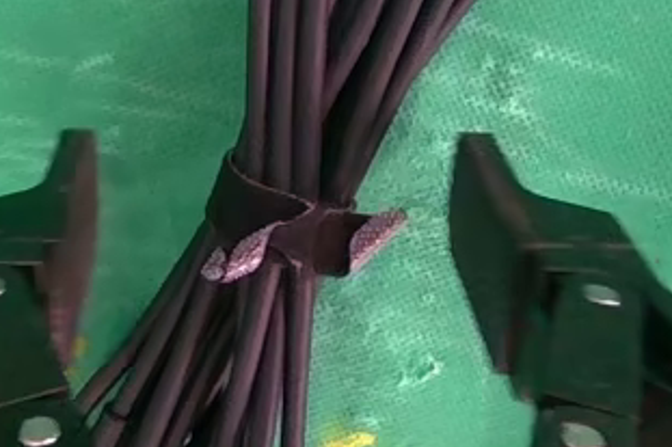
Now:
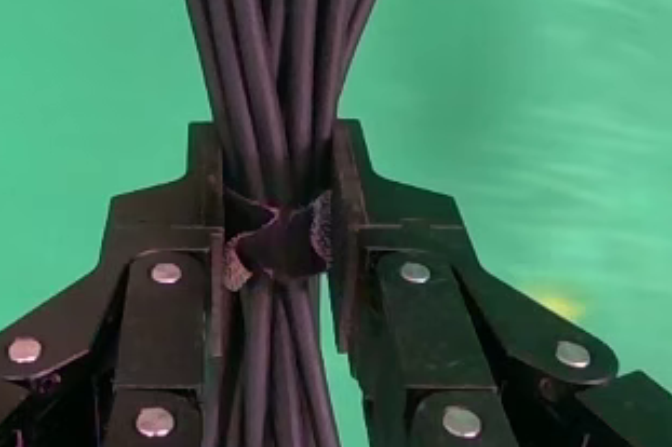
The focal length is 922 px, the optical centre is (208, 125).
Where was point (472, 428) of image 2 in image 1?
on the gripper
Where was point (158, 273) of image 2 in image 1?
on the gripper
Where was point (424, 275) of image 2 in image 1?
on the gripper
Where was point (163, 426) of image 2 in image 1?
on the gripper
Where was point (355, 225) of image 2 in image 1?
on the gripper
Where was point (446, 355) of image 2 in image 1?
on the gripper
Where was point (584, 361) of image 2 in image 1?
on the gripper
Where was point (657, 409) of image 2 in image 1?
on the gripper
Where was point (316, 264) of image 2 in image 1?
on the gripper
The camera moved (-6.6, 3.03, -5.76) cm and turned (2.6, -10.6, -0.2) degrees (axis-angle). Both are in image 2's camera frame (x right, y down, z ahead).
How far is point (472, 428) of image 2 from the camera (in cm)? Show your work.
Match in image 1: it moves with the camera, so can't triangulate
Depth ≈ 9.2 cm
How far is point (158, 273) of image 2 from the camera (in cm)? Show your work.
Match in image 1: it moves with the camera, so can't triangulate
Depth ≈ 11.9 cm
